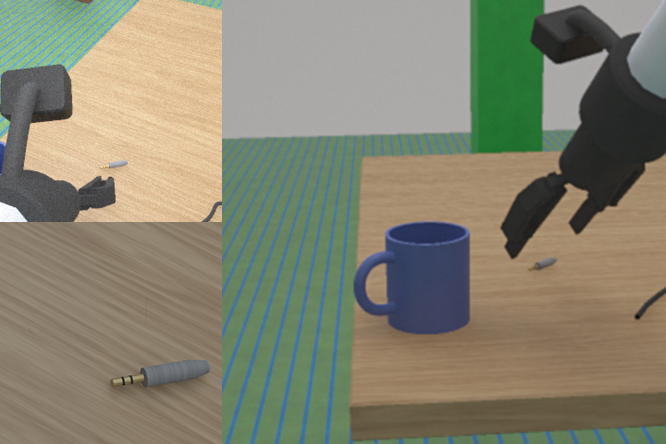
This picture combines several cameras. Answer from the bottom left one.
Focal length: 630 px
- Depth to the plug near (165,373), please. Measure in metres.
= 0.255
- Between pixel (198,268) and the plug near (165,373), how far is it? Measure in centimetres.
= 6.4
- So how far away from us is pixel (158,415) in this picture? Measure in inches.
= 10.0
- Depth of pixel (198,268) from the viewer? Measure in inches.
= 11.6
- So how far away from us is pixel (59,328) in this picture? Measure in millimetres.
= 264
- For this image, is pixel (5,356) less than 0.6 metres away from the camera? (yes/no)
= yes
